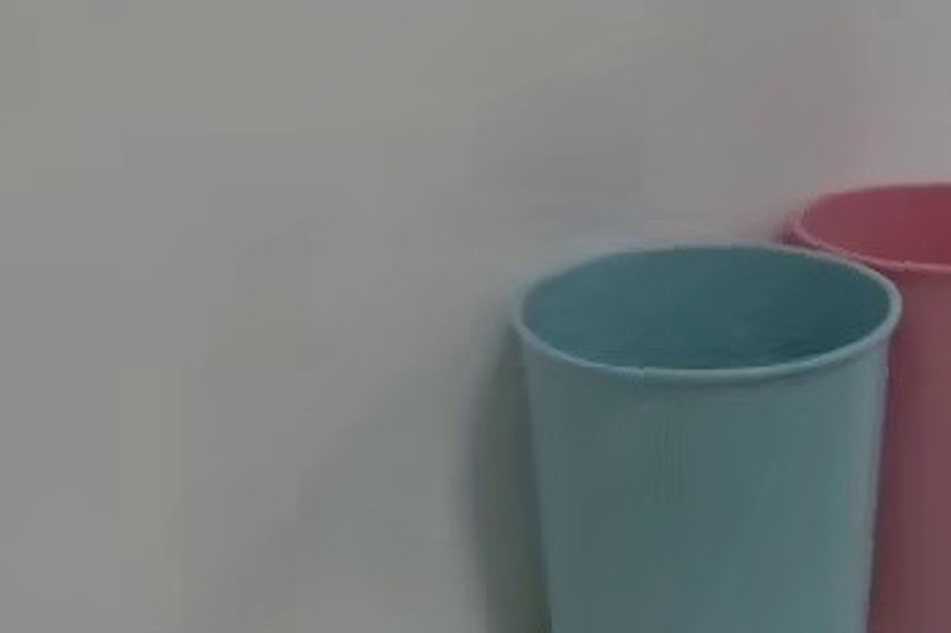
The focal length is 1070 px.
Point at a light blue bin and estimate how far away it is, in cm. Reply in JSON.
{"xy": [707, 471], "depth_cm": 41.0}
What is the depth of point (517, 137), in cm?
47.5
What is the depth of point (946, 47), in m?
0.623
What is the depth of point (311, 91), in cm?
41.7
